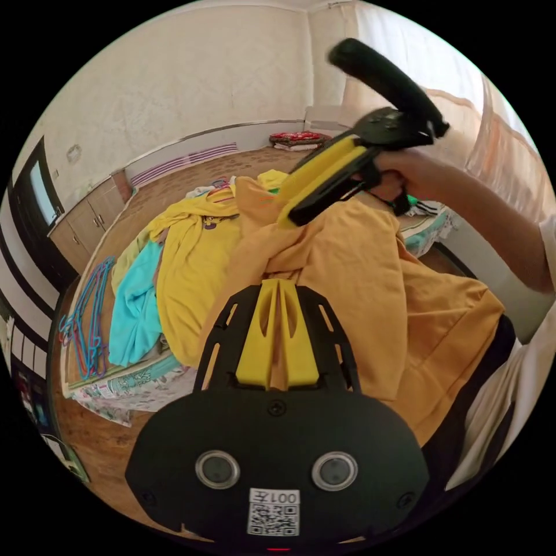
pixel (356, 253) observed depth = 271 mm
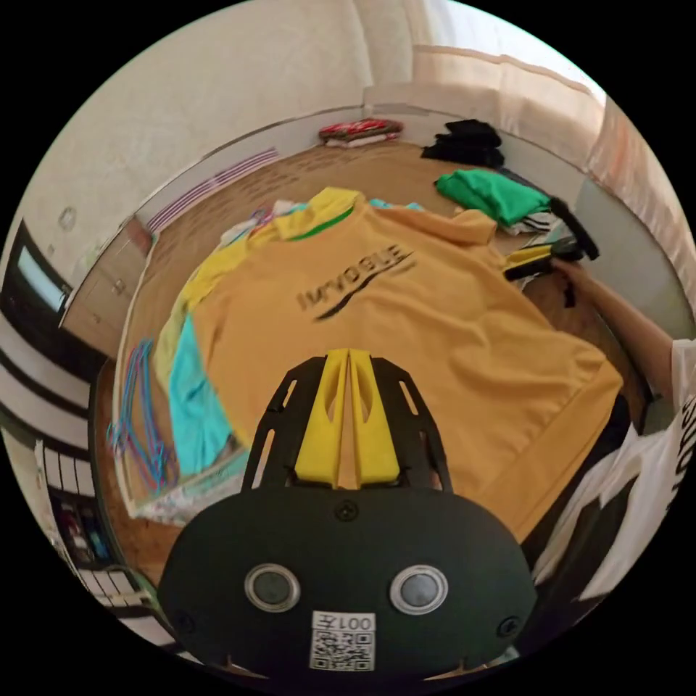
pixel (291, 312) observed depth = 325 mm
